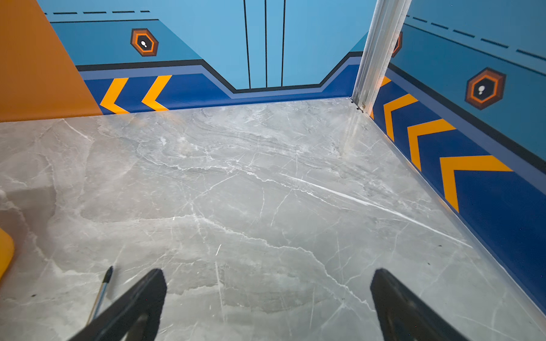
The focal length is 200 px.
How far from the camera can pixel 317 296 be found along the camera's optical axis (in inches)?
7.69

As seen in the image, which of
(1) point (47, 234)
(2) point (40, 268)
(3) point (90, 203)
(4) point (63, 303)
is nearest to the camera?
(4) point (63, 303)

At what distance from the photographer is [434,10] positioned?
1.005 feet

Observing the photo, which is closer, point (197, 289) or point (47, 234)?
point (197, 289)

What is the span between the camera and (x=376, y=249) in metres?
0.225

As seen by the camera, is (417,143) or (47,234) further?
(417,143)

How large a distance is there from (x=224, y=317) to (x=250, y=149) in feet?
0.707

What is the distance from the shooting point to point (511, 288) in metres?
0.202

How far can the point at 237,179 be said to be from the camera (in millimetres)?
290

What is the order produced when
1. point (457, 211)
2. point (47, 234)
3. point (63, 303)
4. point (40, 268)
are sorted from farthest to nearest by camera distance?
point (457, 211) → point (47, 234) → point (40, 268) → point (63, 303)

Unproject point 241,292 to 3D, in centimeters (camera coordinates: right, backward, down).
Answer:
(-3.0, -19.7, 10.8)

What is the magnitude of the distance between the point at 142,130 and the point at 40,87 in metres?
0.225

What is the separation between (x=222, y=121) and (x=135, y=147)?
15.1 centimetres

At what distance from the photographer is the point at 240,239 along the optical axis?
9.12 inches

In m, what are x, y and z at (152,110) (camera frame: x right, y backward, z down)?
(-0.268, -0.447, -0.124)

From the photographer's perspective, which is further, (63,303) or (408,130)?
(408,130)

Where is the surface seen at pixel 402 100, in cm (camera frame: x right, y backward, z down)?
(25.0, -38.9, -12.6)

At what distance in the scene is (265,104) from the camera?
1.417 ft

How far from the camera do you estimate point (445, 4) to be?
0.950 ft

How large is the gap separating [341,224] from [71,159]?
1.335 feet

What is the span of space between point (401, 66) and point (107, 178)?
526 millimetres

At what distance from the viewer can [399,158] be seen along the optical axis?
32.3cm

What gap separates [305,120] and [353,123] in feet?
0.300
